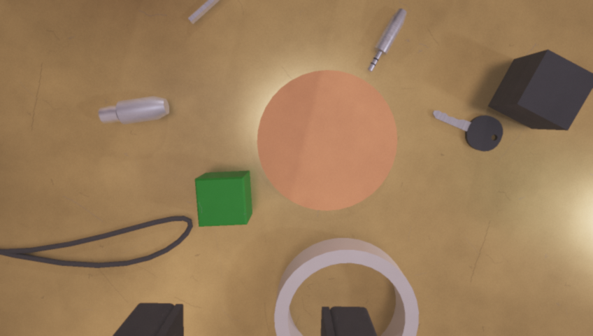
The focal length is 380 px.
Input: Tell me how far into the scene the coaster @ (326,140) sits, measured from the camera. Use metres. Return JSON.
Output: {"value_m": 0.248}
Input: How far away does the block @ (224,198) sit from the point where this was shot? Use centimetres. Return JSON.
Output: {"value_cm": 22.7}
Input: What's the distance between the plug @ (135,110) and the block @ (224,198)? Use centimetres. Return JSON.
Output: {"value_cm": 7.9}
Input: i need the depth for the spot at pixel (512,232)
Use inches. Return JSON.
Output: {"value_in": 10.2}
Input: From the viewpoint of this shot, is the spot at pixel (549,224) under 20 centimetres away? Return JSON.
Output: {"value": false}
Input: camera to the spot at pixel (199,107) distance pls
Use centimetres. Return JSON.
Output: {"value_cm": 25.0}
